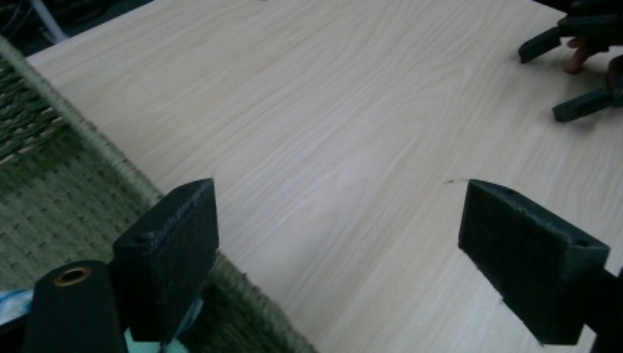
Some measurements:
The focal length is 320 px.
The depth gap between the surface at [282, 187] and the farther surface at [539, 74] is 99 mm.
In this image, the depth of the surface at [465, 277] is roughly 233 mm.
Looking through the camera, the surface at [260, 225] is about 247 mm away.
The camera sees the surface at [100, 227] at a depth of 235 mm.
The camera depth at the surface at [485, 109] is 329 mm.
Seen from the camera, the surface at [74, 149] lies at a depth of 272 mm.
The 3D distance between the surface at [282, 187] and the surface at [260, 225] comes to 38 mm.
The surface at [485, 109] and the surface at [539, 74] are 103 mm apart.
